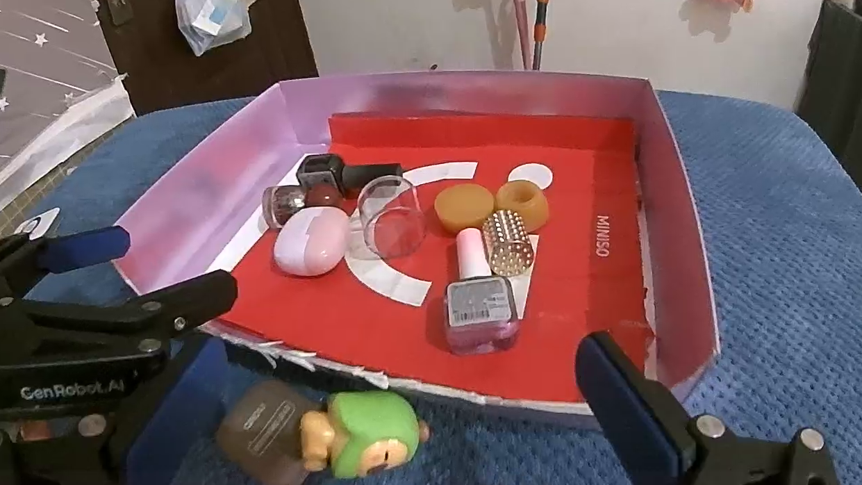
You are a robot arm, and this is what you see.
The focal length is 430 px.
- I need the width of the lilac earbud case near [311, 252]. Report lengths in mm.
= 47
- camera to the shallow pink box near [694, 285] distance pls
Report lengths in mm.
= 137
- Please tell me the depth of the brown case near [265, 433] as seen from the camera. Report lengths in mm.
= 167
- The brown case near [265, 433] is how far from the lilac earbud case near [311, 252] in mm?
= 113
